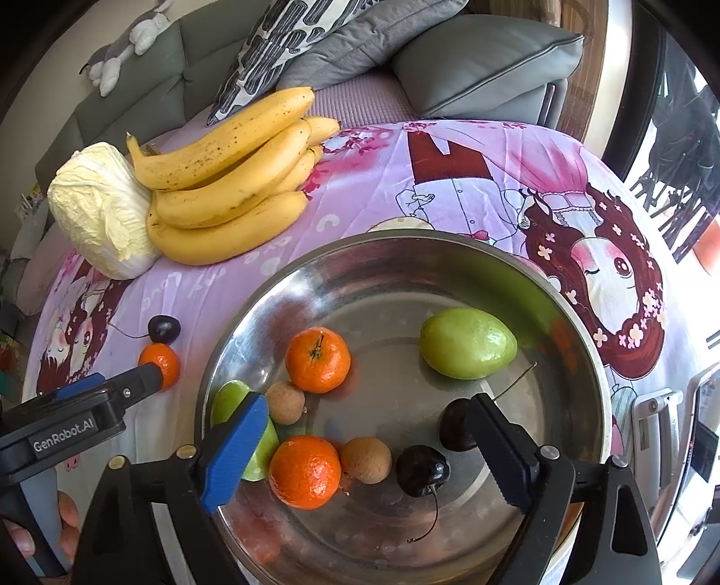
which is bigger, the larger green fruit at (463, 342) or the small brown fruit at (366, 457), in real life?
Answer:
The larger green fruit
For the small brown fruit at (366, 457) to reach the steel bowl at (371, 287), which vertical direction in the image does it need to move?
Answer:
Up
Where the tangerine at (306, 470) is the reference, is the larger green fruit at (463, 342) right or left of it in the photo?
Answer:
Right
